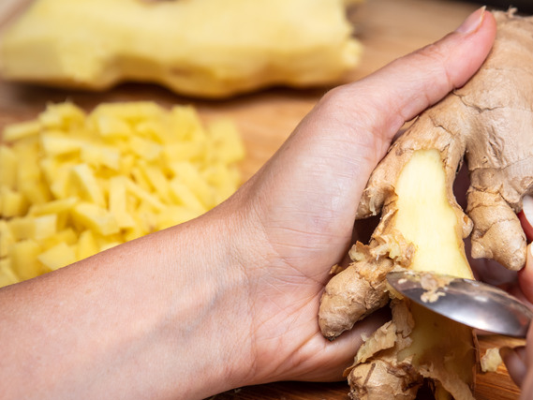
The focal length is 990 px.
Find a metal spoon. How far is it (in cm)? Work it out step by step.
Position in the image: (465, 301)
Opposite edges: (386, 276), (528, 323)
Size in the image = √((528 - 386)² + (323 - 276)²) = 150 px
Physical size ≈ 5.2 cm
Distance from the camera = focal length · physical size / size in the image = 990 · 5.2 / 150 = 34.3 cm
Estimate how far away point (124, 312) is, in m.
0.39
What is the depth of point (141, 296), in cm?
39.3
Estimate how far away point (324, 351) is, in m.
0.40
